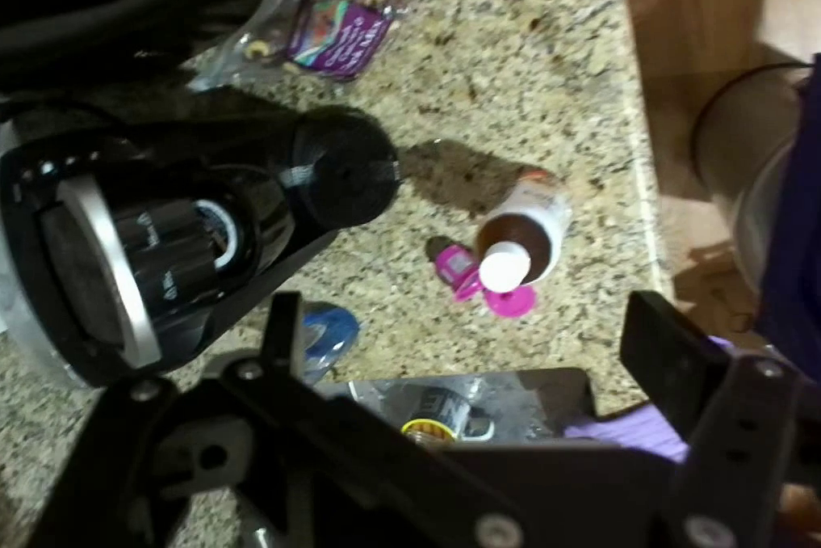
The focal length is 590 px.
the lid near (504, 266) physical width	1.3 inches.
